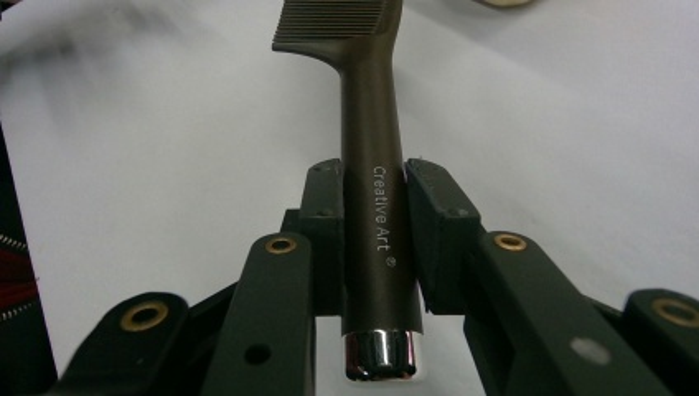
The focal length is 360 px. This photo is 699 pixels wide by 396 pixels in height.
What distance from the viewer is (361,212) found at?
87 millimetres

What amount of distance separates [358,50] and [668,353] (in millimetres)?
105

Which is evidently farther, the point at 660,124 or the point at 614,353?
the point at 660,124

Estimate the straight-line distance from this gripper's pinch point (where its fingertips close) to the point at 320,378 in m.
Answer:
0.071

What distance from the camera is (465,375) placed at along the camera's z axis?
130 millimetres

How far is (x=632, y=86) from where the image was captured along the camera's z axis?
0.585ft

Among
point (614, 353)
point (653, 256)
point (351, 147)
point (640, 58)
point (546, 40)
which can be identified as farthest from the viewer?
point (546, 40)

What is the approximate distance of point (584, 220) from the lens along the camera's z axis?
0.149 meters

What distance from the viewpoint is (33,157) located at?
260mm

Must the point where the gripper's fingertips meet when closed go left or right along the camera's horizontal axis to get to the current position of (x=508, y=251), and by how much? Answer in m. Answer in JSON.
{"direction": "right", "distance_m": 0.022}

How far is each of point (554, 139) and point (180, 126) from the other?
0.225m

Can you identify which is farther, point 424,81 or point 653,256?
point 424,81

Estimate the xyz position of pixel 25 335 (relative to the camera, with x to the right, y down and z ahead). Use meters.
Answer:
(-0.167, 0.071, 0.184)

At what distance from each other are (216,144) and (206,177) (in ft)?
0.081

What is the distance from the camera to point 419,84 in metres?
0.211

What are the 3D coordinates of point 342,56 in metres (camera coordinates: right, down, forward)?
(-0.002, -0.046, 0.117)

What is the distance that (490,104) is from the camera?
0.631ft

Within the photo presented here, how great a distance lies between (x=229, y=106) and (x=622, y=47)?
0.233 meters

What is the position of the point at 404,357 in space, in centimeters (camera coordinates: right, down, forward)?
(1.2, 3.3, 7.4)

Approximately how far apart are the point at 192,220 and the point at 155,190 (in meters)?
0.039

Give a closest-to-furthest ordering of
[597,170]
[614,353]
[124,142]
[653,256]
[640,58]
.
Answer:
[614,353] → [653,256] → [597,170] → [640,58] → [124,142]

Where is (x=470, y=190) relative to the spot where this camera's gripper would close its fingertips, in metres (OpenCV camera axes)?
(0.048, -0.010, 0.056)

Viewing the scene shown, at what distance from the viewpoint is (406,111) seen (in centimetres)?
20.3

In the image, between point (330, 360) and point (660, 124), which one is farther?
point (660, 124)

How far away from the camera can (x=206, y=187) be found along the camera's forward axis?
0.207m

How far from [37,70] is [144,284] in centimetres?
28.6

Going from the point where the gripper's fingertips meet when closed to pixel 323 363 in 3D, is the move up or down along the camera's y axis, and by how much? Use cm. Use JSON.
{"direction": "down", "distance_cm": 5.9}
